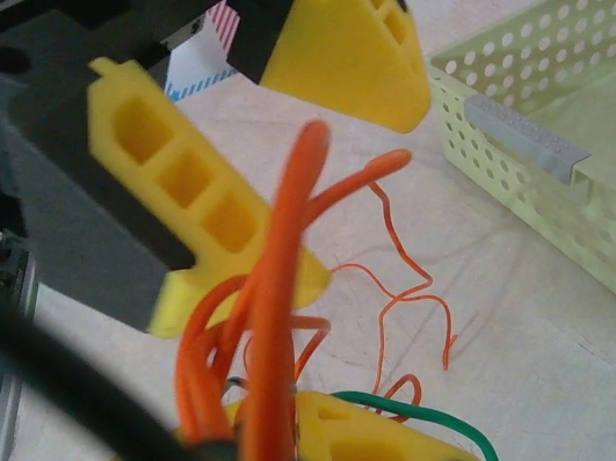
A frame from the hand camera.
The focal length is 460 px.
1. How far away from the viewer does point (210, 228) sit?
3.3 in.
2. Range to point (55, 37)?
3.1 in.
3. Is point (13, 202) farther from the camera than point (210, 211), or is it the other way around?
Point (13, 202).
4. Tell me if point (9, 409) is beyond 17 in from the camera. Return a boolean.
False
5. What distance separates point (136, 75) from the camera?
3.2 in.
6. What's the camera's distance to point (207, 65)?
25.3 in.
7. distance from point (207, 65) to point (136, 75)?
24.0 in.
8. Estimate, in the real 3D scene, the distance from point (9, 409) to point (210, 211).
12.5 in.
